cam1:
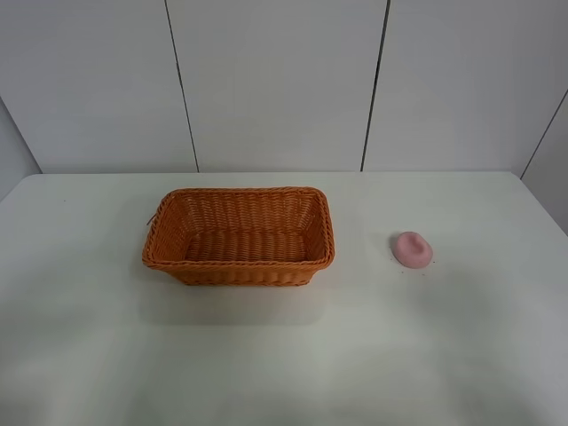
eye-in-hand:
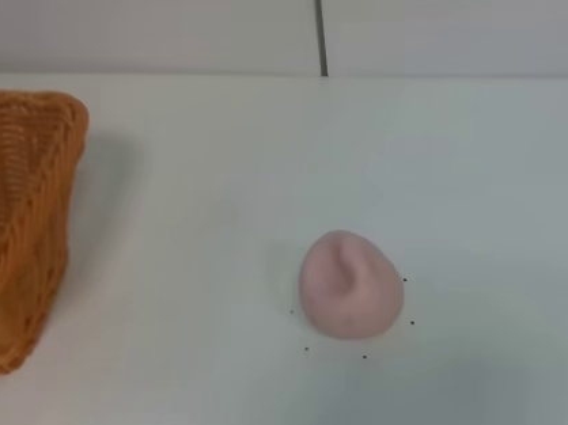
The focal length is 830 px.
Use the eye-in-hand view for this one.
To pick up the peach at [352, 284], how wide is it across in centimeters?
Around 6.4 cm

